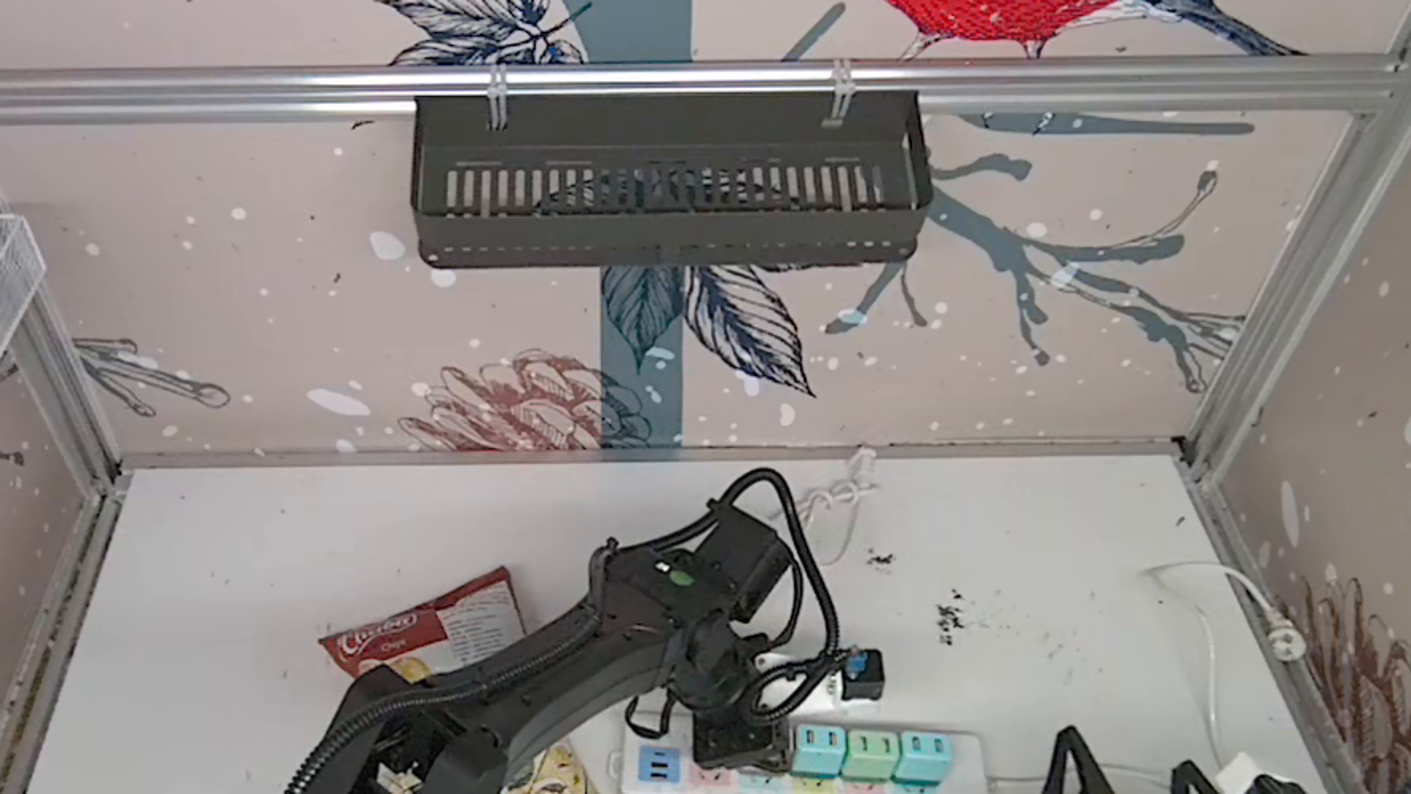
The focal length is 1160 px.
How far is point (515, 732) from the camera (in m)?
0.606
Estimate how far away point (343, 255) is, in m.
1.091
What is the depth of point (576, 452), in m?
1.268
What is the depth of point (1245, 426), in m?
1.206
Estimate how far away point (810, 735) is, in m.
0.935
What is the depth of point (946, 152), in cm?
102.2
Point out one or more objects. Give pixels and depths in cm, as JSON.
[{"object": "white power strip cord", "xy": [1287, 641], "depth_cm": 110.5}, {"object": "black hanging wire basket", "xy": [498, 179], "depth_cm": 95.6}]
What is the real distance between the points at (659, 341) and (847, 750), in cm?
46.7
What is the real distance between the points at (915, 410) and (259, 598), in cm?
70.5
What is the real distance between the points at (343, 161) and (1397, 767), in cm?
104.2
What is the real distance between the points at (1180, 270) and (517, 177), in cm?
63.5
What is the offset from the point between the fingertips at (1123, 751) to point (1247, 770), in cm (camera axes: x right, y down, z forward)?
1.9, -0.9, -11.7
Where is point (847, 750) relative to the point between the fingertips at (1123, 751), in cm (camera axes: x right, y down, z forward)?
-16.0, 2.1, 13.1
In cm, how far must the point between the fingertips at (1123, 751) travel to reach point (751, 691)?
25.6
